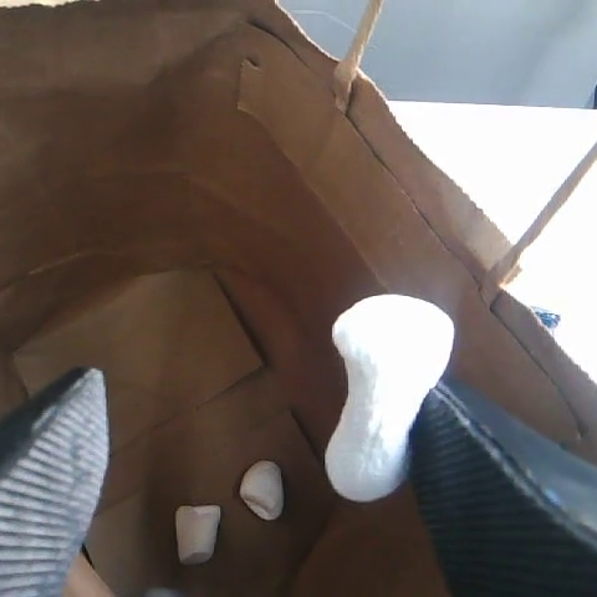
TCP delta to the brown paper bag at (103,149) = Left: 64 mm, up: 29 mm and forward: 174 mm
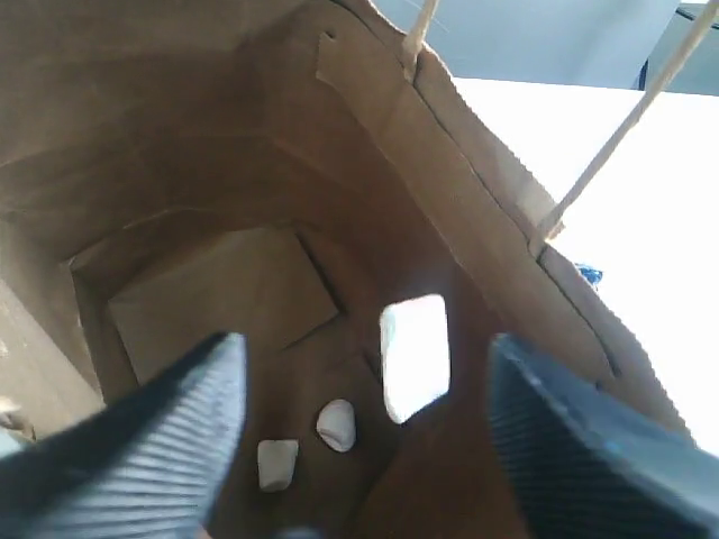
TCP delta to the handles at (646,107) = Right: 59 mm, up: 60 mm and forward: 19 mm
